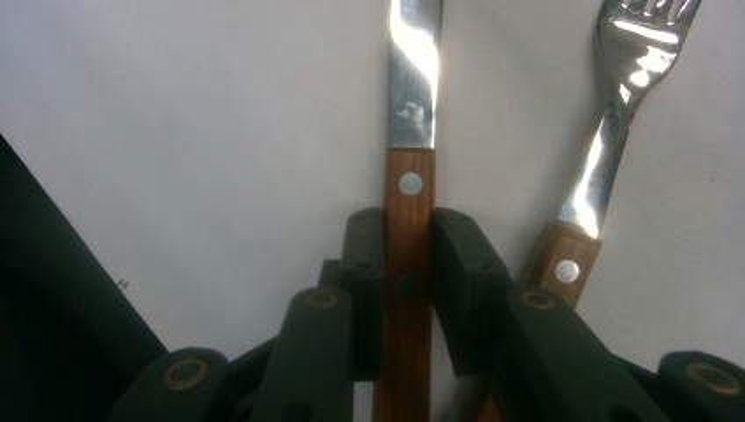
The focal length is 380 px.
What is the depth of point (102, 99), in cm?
11.5
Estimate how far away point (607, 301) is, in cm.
11.0
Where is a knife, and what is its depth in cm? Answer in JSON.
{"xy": [415, 20], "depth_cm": 9.2}
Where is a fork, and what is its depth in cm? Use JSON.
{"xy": [642, 27], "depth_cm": 10.7}
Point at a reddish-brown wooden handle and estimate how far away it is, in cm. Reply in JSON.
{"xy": [401, 387], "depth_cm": 8.4}
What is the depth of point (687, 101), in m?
0.108
